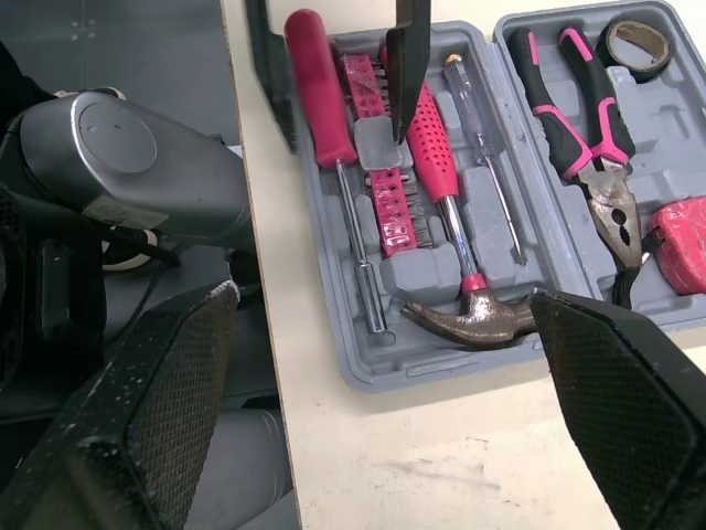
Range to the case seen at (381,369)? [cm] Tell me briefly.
The estimated depth of the case seen at (381,369) from the camera is 20 cm.

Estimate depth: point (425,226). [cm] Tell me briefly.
Point (425,226) is at a depth of 23 cm.

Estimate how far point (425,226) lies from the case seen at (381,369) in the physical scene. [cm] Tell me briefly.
The distance separating the case seen at (381,369) and point (425,226) is roughly 8 cm.

